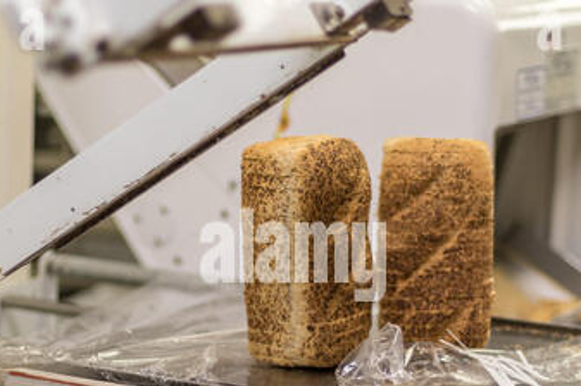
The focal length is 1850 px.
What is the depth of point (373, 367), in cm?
176.8
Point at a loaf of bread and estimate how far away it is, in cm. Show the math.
Location: (288, 204)
Edges: (304, 138), (304, 366)
Span in the image = 366 − 138 = 228 px
Real span ≈ 22.0 cm
Distance from the camera = focal length × real span / span in the image = 1850 × 22.0 / 228 = 178.5 cm
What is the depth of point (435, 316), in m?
1.851
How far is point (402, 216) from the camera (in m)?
1.842
